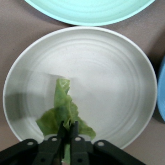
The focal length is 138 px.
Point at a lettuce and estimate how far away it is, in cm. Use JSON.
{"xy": [63, 106], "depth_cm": 16.1}
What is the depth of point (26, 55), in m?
0.15
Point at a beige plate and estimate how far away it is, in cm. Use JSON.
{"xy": [112, 76], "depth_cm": 18.5}
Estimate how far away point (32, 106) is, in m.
0.18
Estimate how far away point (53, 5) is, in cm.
14.5
